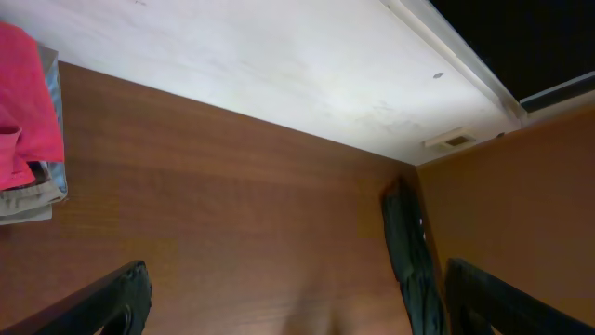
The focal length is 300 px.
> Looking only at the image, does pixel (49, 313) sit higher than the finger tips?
no
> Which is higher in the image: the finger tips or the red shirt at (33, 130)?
the red shirt at (33, 130)
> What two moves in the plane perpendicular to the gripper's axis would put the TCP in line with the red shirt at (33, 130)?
left: 0.287 meters and down: 0.034 meters
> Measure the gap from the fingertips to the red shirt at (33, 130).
0.373 meters
